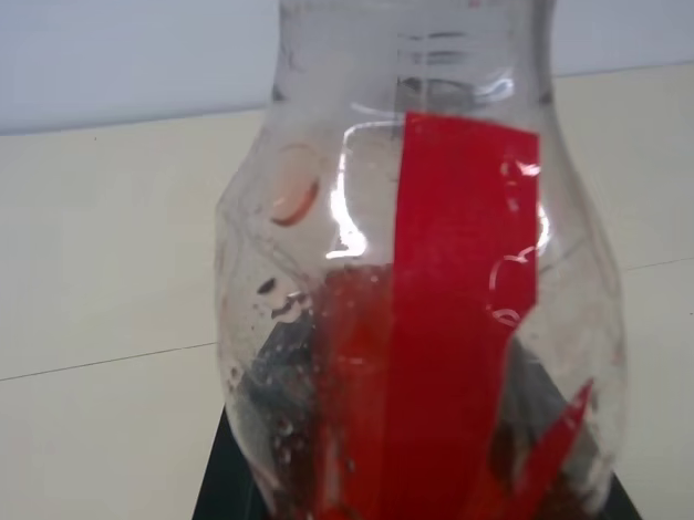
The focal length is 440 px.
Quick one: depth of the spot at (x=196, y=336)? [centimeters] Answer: 19.0 cm
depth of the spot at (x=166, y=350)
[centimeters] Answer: 18.6 cm
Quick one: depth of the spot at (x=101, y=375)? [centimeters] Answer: 17.6 cm
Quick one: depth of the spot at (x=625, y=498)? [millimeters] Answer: 65 mm
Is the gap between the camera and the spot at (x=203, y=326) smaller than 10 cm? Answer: no
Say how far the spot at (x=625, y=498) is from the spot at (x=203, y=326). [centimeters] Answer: 16.7 cm
